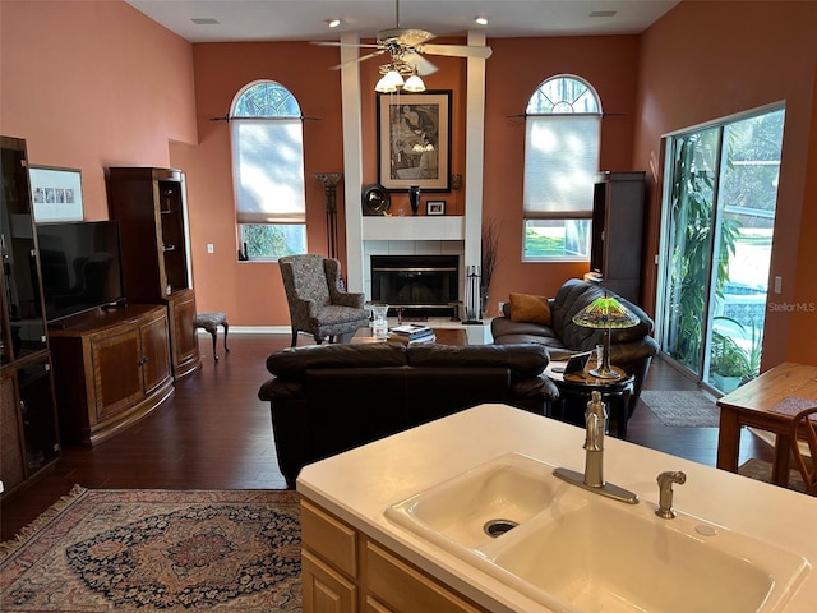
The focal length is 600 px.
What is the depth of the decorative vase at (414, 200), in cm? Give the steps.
Edge pixels: (414, 185), (414, 215)
True size ≈ 36.8 cm
Apparent size = 215 - 185 = 30 px
Distance = focal length · true size / apparent size = 600 · 36.8 / 30 = 736.0 cm
